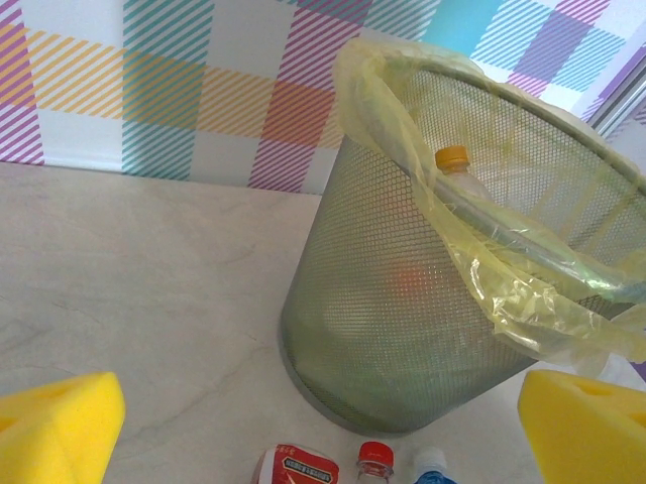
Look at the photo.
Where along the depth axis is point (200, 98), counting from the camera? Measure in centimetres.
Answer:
The depth is 48.9 cm.
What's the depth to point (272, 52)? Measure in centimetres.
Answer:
About 47.3 cm.
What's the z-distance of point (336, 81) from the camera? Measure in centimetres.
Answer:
Approximately 29.9 cm.
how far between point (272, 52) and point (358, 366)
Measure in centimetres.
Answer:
approx 37.2 cm
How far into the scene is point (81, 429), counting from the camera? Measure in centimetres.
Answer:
About 7.8 cm.
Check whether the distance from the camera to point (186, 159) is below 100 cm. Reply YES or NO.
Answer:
YES
